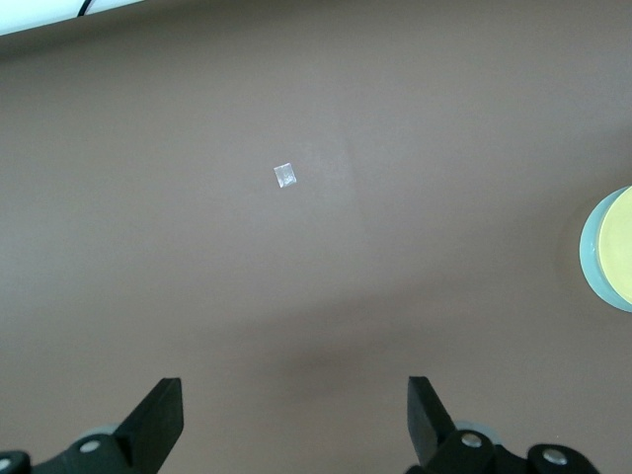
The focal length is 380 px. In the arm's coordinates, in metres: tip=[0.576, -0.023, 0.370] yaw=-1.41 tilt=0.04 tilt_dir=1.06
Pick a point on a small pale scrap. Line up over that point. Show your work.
Small pale scrap: pixel (283, 172)
Spot straight below the gripper: (321, 269)
Gap right in the picture ≈ -0.050 m
Gap up in the picture ≈ 0.136 m
Picture right, in the arm's axes = (cos(yaw), sin(yaw)) = (cos(-1.41), sin(-1.41)) = (0.160, -0.987)
Picture up, in the arm's axes = (-sin(yaw), cos(yaw)) = (0.987, 0.160)
Move = gap right · picture right + gap up · picture up = -0.050 · (0.160, -0.987) + 0.136 · (0.987, 0.160) = (0.126, 0.071) m
New position = tip + move = (0.576, -0.023) + (0.126, 0.071) = (0.702, 0.048) m
Distance to move = √(0.126² + 0.071²) = 0.145 m
Lined up before the move (within 0.02 m)? 0.145 ≥ 0.02, so no
